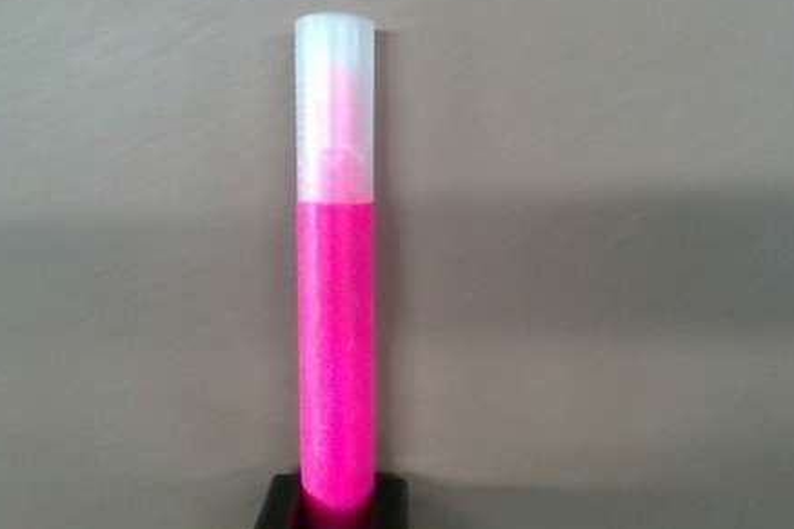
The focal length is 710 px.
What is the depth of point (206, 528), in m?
0.167
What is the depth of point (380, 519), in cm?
13.8
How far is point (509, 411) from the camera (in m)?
0.154
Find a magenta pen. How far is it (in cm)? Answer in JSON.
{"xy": [335, 44], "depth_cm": 13.2}
